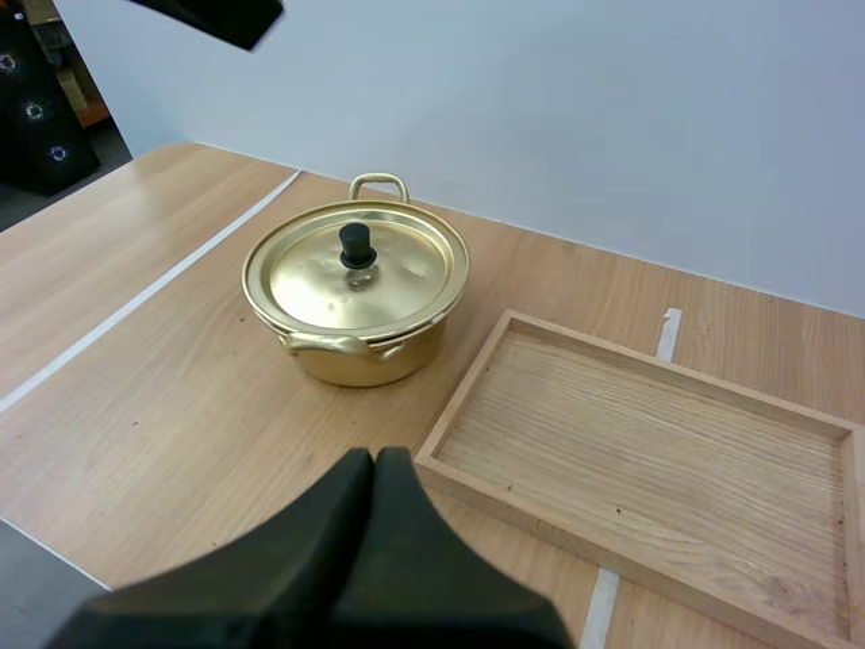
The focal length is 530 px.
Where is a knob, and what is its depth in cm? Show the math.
Position in the image: (358, 245)
Endpoints: (354, 222), (360, 267)
Apparent span = √((360 − 354)² + (267 − 222)²) = 45 px
Physical span ≈ 3.3 cm
Depth = focal length × physical span / apparent span = 530 × 3.3 / 45 = 38.9 cm
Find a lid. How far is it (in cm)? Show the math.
Position in the image: (387, 279)
Endpoints: (245, 269), (466, 269)
Apparent span = 466 − 245 = 221 px
Physical span ≈ 16.7 cm
Depth = focal length × physical span / apparent span = 530 × 16.7 / 221 = 40.0 cm
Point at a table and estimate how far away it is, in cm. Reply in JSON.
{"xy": [162, 394], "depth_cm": 40.4}
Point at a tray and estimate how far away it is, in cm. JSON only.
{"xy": [649, 459], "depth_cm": 35.2}
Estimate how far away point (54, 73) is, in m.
1.910
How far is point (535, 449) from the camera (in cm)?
35.8
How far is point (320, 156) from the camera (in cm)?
61.7
